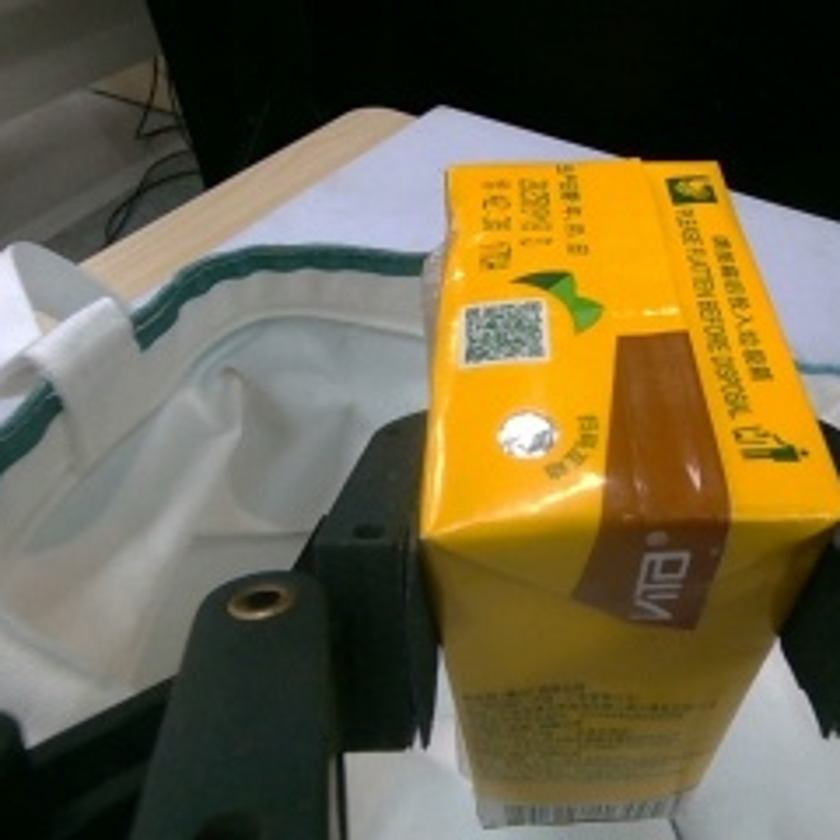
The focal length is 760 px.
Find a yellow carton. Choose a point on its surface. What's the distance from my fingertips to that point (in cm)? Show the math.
Where the fingertips would meet: at (597, 463), depth ~ 11.2 cm
Yellow carton: at (635, 502), depth ~ 7.5 cm
Ahead = object depth - fingertip depth = 7.5 - 11.2 = -3.7 cm
Right of the fingertips ~ 0.0 cm
Down from the fingertips ~ 0.2 cm
Total distance = sqrt(ahead**2 + right**2 + down**2) = sqrt((-3.7)**2 + 0.0**2 + 0.2**2) = 3.7 cm
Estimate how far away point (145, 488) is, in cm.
19.6
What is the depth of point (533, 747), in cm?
11.7
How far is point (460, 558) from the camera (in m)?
0.077
